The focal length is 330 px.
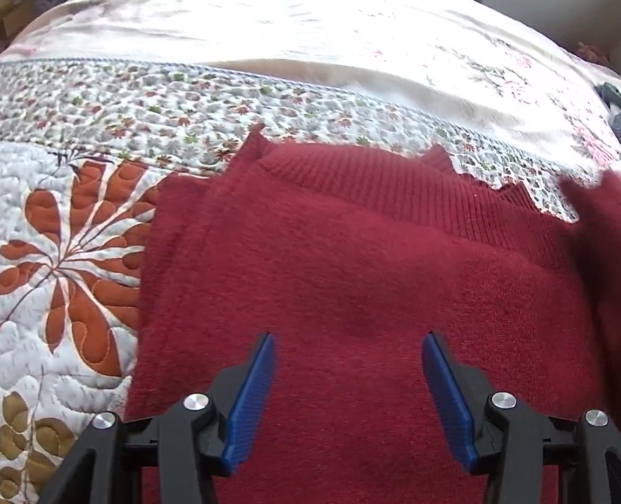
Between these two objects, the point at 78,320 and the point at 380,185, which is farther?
the point at 380,185

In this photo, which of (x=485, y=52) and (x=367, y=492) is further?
(x=485, y=52)

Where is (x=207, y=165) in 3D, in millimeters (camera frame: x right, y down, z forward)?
(-82, -68, 247)

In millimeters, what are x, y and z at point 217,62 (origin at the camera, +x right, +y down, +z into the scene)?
(-112, -214, 324)

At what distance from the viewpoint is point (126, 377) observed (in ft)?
0.497

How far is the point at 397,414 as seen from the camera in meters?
0.154

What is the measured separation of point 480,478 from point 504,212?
9.26 inches

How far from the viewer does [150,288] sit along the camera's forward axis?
16.9 centimetres

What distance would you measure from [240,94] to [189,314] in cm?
24.1

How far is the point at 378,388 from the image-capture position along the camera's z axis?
16.1cm

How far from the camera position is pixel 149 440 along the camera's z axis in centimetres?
6.8

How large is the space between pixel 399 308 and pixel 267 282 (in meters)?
0.077

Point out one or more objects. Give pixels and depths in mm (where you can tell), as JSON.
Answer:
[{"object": "quilted bed", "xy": [41, 230]}, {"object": "red sweater", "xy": [349, 295], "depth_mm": 187}]

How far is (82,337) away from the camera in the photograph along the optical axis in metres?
0.152

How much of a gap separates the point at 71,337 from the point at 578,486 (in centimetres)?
22.4

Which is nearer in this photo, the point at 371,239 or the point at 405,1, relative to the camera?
the point at 371,239

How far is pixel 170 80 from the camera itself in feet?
0.971

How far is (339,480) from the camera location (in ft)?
0.440
